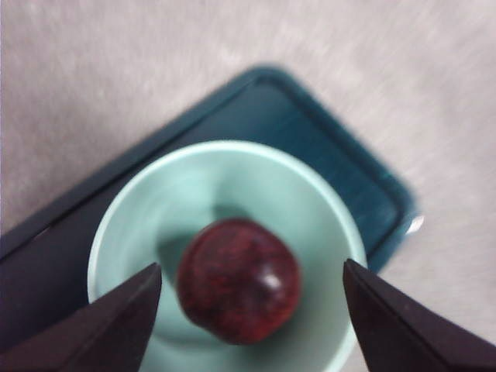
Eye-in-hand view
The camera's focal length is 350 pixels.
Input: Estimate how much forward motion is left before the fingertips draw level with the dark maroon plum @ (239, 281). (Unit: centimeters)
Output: 2.3 centimeters
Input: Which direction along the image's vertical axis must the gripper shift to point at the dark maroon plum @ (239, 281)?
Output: down
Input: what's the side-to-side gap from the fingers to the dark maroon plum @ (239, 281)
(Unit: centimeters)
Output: 0.7 centimeters left
